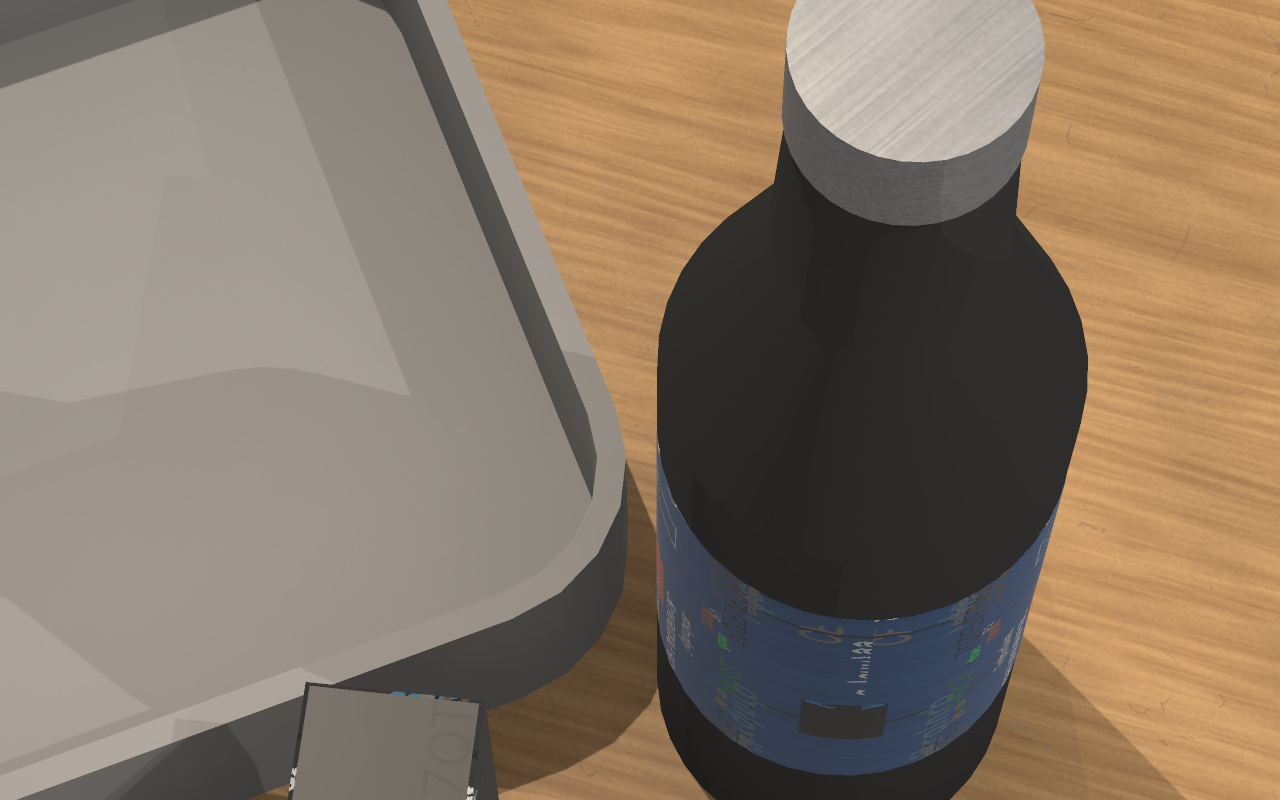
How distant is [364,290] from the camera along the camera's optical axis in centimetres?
66.9

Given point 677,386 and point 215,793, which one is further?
point 215,793

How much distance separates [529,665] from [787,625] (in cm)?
10.4

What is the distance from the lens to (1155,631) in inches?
25.44

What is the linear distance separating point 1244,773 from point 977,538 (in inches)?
5.91

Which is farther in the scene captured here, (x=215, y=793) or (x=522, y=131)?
(x=522, y=131)

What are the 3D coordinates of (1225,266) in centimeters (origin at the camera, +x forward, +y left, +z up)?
(67.3, -10.6, 2.4)

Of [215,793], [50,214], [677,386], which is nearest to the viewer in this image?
[677,386]

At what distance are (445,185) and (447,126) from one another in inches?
0.50

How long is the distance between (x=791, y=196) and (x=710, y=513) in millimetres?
74

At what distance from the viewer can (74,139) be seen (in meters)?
0.681

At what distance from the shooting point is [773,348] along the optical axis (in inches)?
19.01

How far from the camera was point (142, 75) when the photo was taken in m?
0.686

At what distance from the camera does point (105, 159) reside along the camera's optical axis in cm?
67.9

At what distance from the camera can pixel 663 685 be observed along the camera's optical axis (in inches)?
24.57

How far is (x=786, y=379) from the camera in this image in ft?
1.588

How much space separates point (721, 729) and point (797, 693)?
3.9cm

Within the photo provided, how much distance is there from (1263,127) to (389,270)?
16.3 centimetres

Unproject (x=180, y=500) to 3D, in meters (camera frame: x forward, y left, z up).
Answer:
(0.653, 0.081, -0.018)

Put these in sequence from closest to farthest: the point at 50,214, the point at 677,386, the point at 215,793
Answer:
the point at 677,386
the point at 215,793
the point at 50,214

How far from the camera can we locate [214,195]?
0.676 m

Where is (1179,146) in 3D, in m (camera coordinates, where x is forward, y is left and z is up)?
(0.682, -0.099, 0.047)
